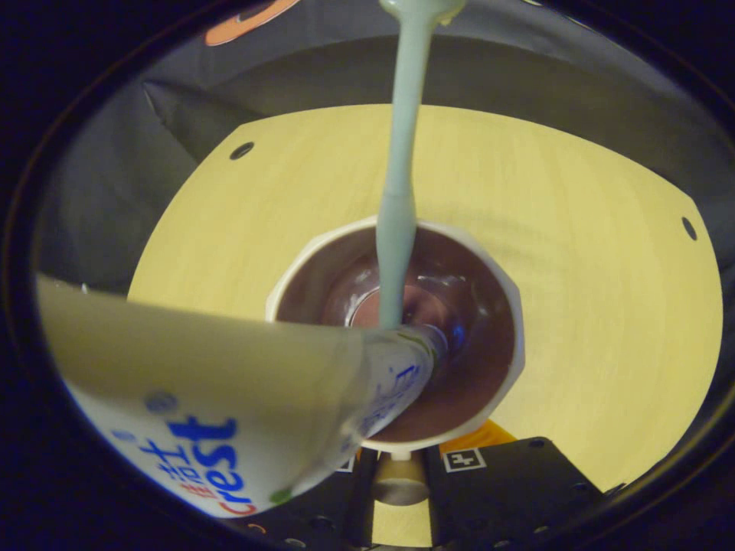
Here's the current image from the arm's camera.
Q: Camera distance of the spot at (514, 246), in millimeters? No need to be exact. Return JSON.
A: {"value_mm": 182}
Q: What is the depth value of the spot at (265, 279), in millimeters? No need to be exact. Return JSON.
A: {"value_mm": 219}
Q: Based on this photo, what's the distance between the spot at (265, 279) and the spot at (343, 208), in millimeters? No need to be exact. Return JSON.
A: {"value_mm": 107}
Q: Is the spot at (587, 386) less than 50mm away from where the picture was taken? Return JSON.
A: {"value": false}
